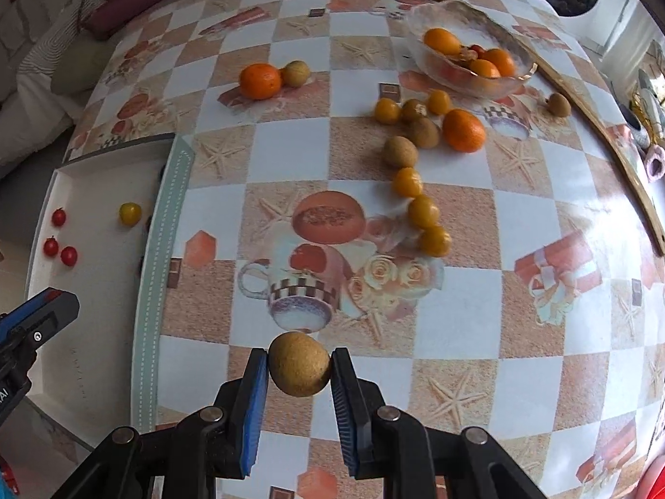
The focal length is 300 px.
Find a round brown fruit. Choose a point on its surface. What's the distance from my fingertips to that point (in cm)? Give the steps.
Where the fingertips would meet: pixel (300, 365), depth ~ 12.9 cm
Round brown fruit: pixel (299, 363), depth ~ 10.7 cm
Ahead = object depth - fingertip depth = 10.7 - 12.9 = -2.2 cm
Right of the fingertips ~ -0.1 cm
Down from the fingertips ~ -0.7 cm
Straight-line distance = sqrt(ahead**2 + right**2 + down**2) = sqrt((-2.2)**2 + (-0.1)**2 + (-0.7)**2) = 2.3 cm
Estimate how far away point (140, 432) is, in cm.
19.3
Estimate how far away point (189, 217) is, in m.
0.239
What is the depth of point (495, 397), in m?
0.168
